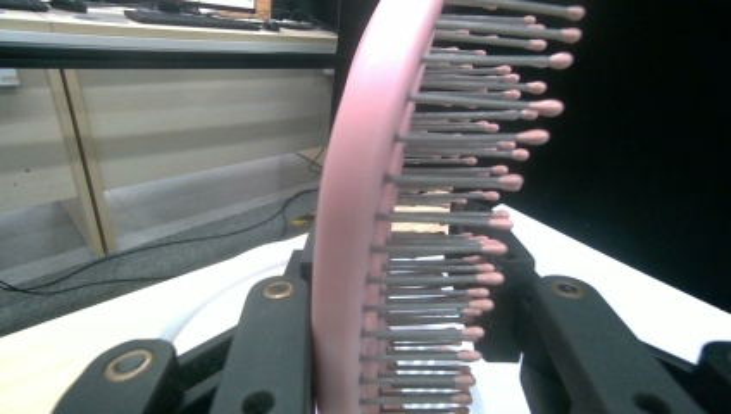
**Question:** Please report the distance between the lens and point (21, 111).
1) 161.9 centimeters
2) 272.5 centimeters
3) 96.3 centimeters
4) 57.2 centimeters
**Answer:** 3

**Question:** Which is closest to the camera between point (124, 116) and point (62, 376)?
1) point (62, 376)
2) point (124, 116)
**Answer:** 1

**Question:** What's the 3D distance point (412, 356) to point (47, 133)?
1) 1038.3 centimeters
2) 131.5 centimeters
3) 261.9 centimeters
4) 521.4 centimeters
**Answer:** 2

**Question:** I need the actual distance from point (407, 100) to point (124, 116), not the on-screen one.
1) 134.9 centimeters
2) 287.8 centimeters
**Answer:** 1

